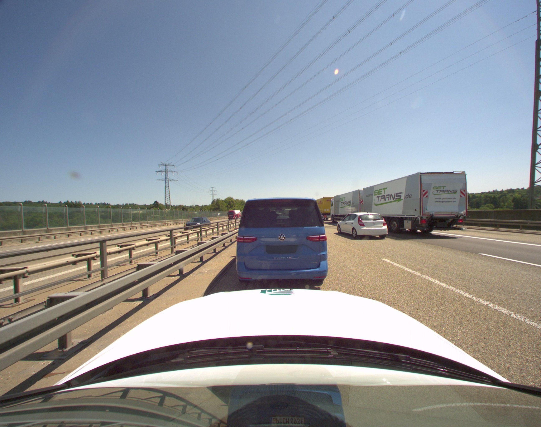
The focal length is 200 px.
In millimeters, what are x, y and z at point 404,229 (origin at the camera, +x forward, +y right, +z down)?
(13205, 8519, 1088)

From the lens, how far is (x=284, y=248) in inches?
156

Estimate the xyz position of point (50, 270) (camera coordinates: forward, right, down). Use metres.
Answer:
(4.25, -4.69, 1.20)

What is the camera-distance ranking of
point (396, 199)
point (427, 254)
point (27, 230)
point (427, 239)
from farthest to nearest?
point (27, 230)
point (396, 199)
point (427, 239)
point (427, 254)

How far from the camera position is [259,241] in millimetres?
3924

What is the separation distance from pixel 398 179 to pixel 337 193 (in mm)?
13130

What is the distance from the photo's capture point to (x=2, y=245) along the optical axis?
16769 mm

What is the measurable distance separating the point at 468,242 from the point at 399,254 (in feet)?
16.6

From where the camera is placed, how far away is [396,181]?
532 inches

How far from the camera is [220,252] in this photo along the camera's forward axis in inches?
300

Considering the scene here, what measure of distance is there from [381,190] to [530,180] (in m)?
33.2

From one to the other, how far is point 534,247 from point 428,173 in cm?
513

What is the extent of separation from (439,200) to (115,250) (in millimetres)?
14672

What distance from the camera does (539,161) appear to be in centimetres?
2998

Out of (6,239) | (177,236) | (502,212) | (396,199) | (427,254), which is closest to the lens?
(427,254)

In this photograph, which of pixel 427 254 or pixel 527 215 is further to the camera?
pixel 527 215

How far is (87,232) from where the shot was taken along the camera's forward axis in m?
23.9

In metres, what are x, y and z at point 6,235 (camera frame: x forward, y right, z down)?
(17.73, -23.42, 2.05)

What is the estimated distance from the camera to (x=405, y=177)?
12557 millimetres

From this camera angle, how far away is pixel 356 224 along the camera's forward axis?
37.3 ft

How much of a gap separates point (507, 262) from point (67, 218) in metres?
34.7

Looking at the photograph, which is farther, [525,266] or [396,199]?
[396,199]

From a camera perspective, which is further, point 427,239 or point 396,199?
point 396,199
